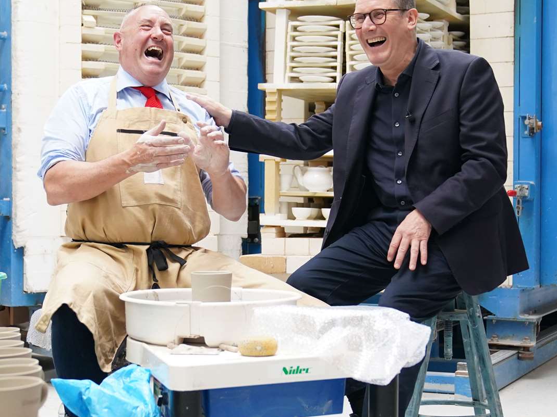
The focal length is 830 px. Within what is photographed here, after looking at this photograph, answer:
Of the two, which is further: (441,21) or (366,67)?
(441,21)

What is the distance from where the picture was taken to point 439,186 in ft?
10.6

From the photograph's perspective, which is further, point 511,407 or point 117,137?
point 511,407

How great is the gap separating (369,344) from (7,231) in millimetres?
3345

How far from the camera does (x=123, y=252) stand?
3.01 metres

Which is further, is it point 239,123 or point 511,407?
point 511,407

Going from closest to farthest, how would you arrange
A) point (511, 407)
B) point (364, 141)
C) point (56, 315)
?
point (56, 315) → point (364, 141) → point (511, 407)

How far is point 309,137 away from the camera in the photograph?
3.70m

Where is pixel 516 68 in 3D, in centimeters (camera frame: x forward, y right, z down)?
(512, 142, -84)

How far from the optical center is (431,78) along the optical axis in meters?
3.36

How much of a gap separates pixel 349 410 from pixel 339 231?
1336 millimetres

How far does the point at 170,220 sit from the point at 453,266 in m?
1.07

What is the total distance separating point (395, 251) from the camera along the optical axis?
3.21m

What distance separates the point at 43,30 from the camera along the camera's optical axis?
486 centimetres

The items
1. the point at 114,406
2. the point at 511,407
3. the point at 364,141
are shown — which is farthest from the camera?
the point at 511,407

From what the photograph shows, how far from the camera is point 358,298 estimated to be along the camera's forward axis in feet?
11.2

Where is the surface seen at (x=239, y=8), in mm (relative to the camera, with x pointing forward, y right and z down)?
(5770, -269, -1380)

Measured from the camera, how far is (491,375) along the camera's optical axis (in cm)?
338

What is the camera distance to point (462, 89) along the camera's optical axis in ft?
10.8

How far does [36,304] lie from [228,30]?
2.26 meters

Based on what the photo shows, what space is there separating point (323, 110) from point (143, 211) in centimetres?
281

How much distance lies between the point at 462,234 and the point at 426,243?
0.14 metres

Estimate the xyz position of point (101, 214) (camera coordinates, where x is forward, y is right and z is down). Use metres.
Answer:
(3.03, -0.65, 0.02)
